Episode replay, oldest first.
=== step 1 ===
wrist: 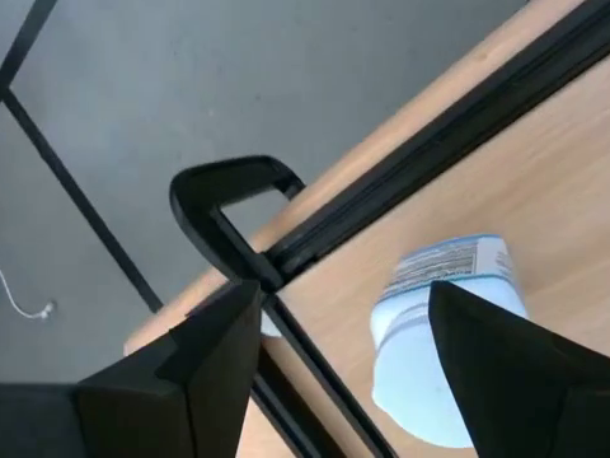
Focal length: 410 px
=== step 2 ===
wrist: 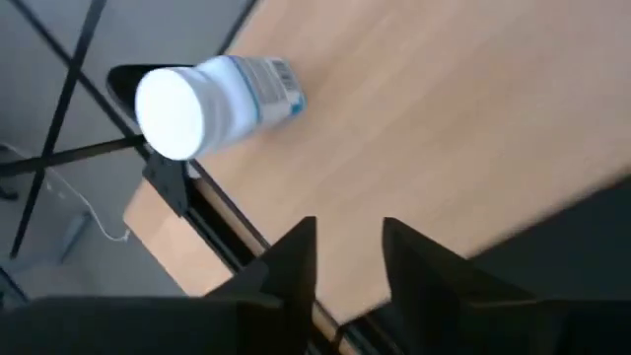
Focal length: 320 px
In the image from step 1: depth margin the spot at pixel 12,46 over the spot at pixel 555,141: 50.4 in.
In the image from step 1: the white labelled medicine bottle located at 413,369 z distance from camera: 4.3 in.
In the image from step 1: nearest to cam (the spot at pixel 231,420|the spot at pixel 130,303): The spot at pixel 231,420.
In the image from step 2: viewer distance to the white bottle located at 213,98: 5.6 in.
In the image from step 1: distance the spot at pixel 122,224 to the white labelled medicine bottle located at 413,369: 59.2 in.
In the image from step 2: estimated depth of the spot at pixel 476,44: 6.0 in.
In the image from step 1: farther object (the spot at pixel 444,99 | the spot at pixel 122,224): The spot at pixel 122,224.
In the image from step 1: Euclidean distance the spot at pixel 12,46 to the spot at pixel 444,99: 69.1 in.
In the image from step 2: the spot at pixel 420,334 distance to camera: 2.9 in.
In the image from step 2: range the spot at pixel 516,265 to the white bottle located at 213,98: 7.2 in.
